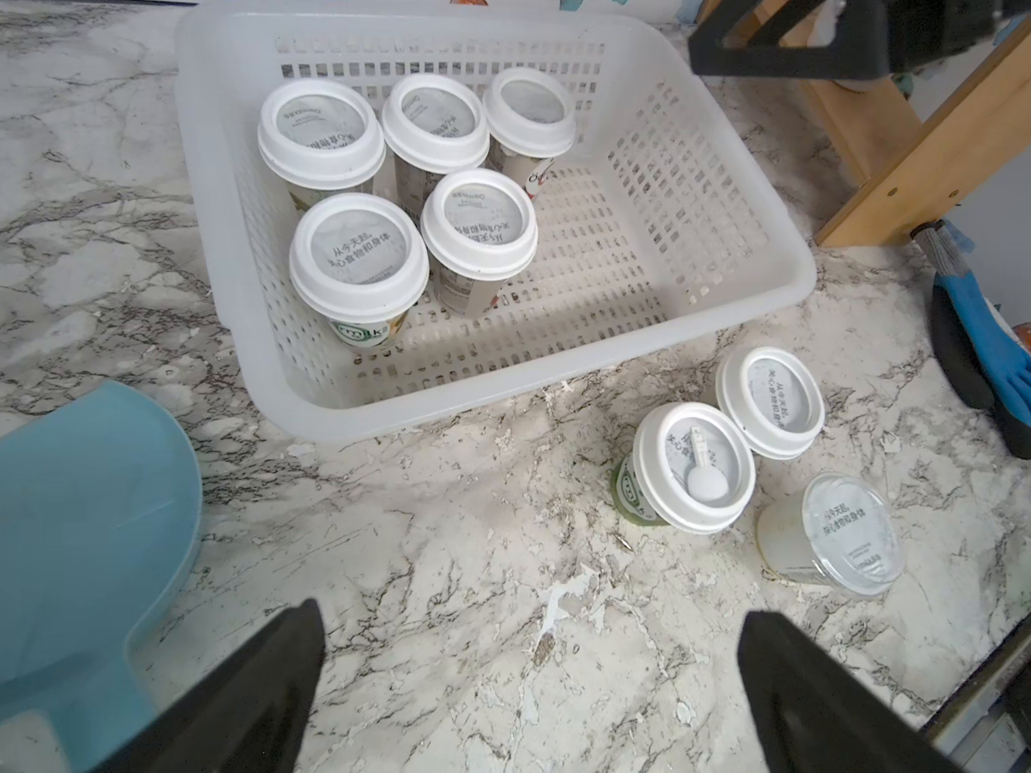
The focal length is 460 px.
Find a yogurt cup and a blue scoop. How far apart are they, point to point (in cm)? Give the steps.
Yogurt cup: at (357, 265), depth ≈ 23.7 cm
Blue scoop: at (34, 552), depth ≈ 22.1 cm
Gap in the image plane ≈ 20.1 cm
Depth gap = 23.7 − 22.1 = 1.6 cm
Distance = √(gap in the image plane² + depth gap²) = √(20.1² + 1.6²) = 20.2 cm
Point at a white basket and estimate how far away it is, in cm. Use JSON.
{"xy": [671, 254], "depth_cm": 37.9}
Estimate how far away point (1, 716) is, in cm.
18.4
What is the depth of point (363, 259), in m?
0.239
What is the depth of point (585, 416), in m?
0.336
